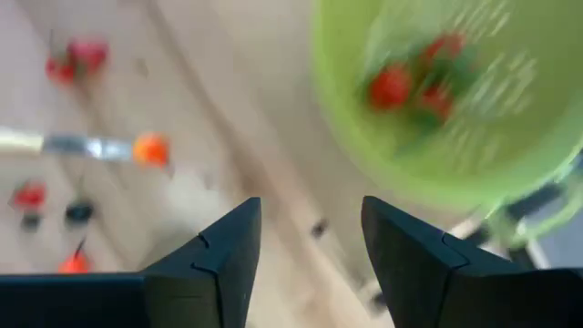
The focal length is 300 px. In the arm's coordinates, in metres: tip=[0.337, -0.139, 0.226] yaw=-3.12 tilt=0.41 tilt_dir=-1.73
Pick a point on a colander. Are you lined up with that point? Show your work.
Colander: at (455, 101)
Spot straight below the gripper: (282, 187)
Error right in the image ≈ 0.105 m
Error up in the image ≈ 0.063 m
Image right, in the arm's axes = (cos(yaw), sin(yaw)) = (cos(-3.12), sin(-3.12)) = (-1.000, -0.022)
Image up, in the arm's axes = (-sin(yaw), cos(yaw)) = (0.022, -1.000)
Move = error right × image right + error up × image up = 0.105 × (-1.000, -0.022) + 0.063 × (0.022, -1.000) = (-0.104, -0.065) m
Goal = tip + move = (0.337, -0.139) + (-0.104, -0.065) = (0.233, -0.204) m
Distance to move = √((-0.104)² + (-0.065)²) = 0.123 m
Lined up (within 0.02 m)? 0.123 ≥ 0.02, so no
